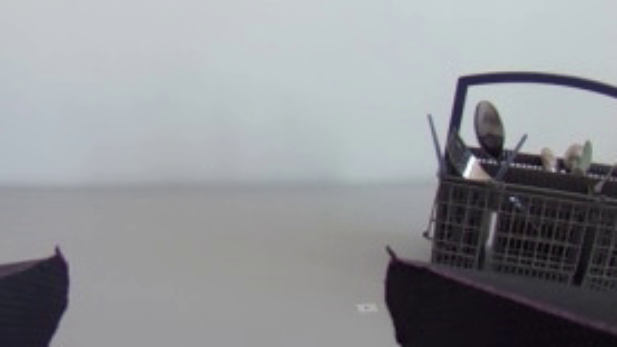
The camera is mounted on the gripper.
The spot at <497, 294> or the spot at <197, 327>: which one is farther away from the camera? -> spot at <197, 327>
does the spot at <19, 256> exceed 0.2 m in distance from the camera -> Yes.
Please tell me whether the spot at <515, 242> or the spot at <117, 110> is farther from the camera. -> spot at <117, 110>
